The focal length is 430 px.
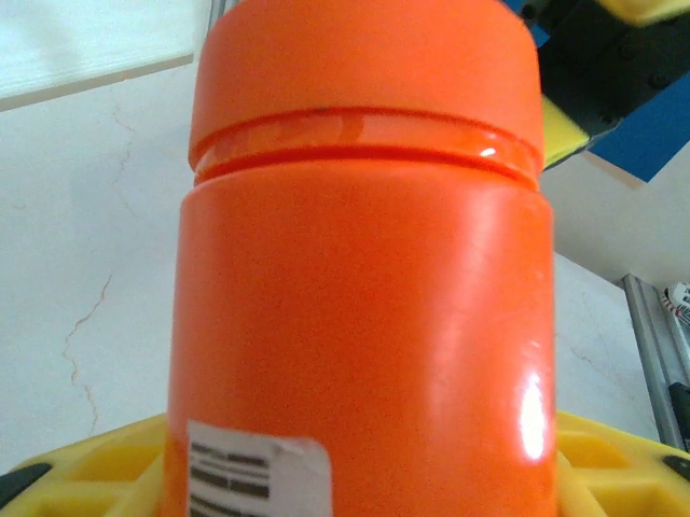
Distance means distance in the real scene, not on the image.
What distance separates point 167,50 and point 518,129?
0.664 meters

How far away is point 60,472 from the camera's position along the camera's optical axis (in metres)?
0.061

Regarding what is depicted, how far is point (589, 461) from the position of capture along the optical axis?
67 millimetres

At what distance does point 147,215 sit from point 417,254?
37.3 centimetres

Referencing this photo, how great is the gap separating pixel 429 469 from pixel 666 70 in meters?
0.166

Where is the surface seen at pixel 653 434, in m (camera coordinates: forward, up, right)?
(0.406, -0.171, 0.298)

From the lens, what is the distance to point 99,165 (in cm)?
39.7

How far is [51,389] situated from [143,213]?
0.564 ft

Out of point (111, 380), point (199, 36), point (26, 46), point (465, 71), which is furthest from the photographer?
point (199, 36)

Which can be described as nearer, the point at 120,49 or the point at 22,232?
the point at 22,232

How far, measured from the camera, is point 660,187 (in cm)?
56.7

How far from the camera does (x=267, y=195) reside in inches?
2.08

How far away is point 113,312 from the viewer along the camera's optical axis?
0.297 meters

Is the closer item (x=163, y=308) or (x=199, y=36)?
(x=163, y=308)

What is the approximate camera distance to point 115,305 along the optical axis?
30.2cm

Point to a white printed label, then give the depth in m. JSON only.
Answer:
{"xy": [257, 474], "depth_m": 0.051}

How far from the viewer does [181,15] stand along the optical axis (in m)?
0.586

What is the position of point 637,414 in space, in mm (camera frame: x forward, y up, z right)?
(419, -156, 292)
